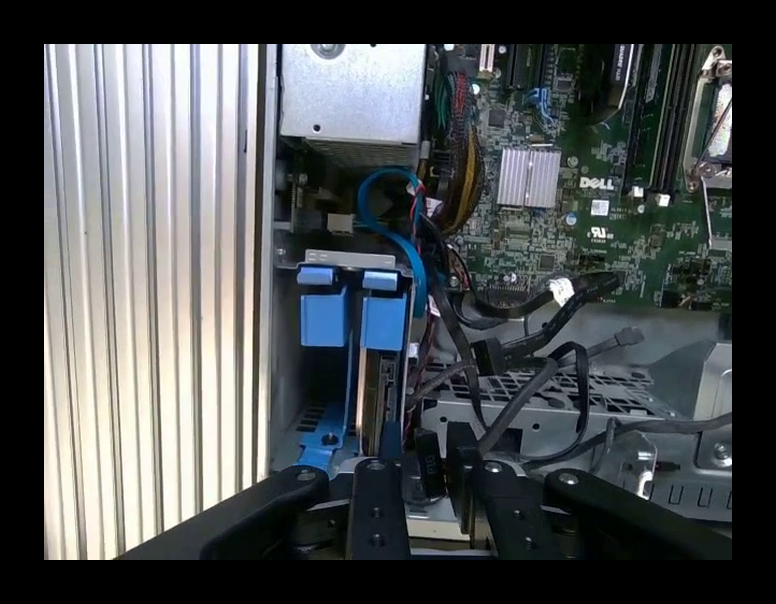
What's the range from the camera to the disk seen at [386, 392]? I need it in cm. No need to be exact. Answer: 22
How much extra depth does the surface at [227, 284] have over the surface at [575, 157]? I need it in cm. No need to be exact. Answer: 5
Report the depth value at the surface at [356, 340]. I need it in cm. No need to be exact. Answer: 24
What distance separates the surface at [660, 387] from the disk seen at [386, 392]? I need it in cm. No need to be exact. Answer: 21
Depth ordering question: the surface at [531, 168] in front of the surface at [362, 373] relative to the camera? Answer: no
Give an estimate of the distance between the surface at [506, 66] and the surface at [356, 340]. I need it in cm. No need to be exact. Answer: 23
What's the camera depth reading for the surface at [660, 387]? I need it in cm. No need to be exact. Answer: 30
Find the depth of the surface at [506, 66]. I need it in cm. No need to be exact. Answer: 31
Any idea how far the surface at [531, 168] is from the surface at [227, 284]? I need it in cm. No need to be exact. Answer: 27
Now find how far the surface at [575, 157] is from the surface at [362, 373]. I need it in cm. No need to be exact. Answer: 23
